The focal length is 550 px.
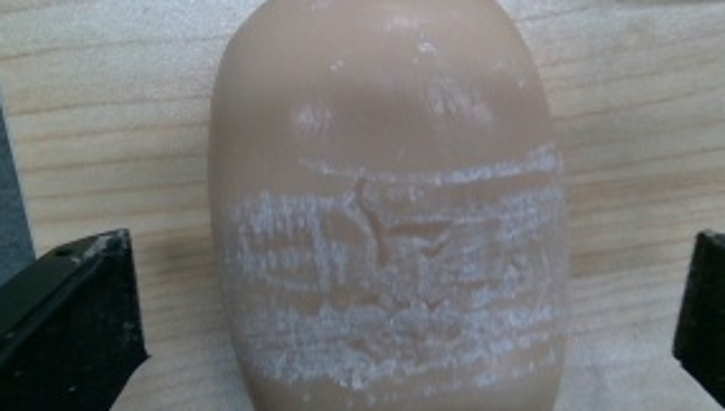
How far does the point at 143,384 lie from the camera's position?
110 millimetres

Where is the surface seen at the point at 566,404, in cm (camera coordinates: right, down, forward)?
(4.2, 4.1, 11.2)

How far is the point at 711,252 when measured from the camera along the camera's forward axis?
82 millimetres

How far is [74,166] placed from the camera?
0.10m

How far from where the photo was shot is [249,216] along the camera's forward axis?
0.267ft

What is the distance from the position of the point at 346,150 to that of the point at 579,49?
0.05 m

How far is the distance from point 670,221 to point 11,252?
0.84 meters

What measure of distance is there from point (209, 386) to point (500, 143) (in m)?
0.08

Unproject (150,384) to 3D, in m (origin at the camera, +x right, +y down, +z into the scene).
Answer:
(-0.044, 0.037, 0.110)

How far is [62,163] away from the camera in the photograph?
0.340 ft

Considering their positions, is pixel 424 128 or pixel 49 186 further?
pixel 49 186

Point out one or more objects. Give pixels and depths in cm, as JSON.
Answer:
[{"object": "soap", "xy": [389, 234], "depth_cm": 7.9}]

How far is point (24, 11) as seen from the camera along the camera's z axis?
0.10 meters

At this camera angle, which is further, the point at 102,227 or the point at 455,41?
the point at 102,227

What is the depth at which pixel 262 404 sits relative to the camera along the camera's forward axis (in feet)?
0.29

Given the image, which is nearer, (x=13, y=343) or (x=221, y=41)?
(x=13, y=343)

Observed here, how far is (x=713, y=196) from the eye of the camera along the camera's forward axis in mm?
107

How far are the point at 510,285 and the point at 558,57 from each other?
4.6 cm
